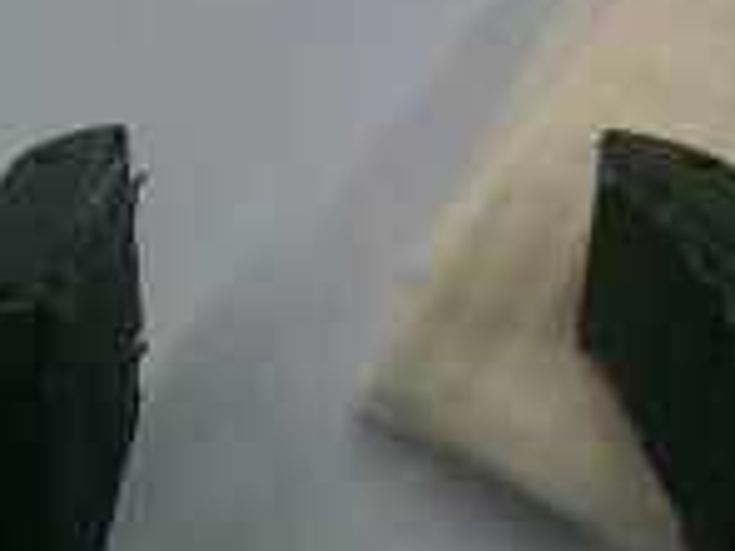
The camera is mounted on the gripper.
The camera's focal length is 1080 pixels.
Input: i need the depth for the point at <295, 429>
Answer in a sentence.
Output: Its depth is about 129 mm.
Input: Please estimate how far the point at <697, 206> lies from the point at <523, 230>. Answer in a sentence.
Output: It's about 38 mm.
Input: What's the distance from my viewpoint to the point at <682, 47>? Answer in a sentence.
Output: I'd say 148 mm.
Input: Next, the distance between the point at <295, 429> and the point at <454, 206>. Answer in a sentence.
Output: The distance is about 36 mm.
Input: So which is further, the point at <449, 206> or the point at <697, 206>? Answer in a sentence.
Output: The point at <449, 206> lies farther out.
Input: In three-dimensional space, how far apart are the point at <449, 206> and the point at <275, 12>? Tell me briefly.
Output: Somewhere around 41 mm.
Input: Does the point at <523, 230> appear deeper in the image than the point at <275, 12>? Reply YES or NO.
Output: NO.
